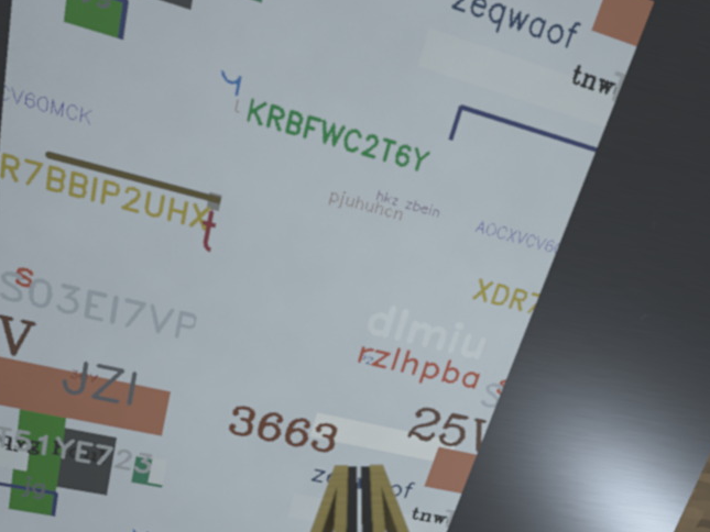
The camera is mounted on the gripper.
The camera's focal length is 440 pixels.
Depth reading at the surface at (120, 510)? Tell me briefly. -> 19.1 cm, roughly.
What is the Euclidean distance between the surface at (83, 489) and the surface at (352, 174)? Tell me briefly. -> roughly 17.8 cm
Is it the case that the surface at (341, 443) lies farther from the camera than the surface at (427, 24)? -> yes
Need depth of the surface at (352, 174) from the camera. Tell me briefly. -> Roughly 16.4 cm.
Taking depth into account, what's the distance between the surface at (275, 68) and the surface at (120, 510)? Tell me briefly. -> Around 19.7 cm.
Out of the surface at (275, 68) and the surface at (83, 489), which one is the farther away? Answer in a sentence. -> The surface at (83, 489) is more distant.
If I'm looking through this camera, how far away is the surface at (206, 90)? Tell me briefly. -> Looks like 15.4 cm.
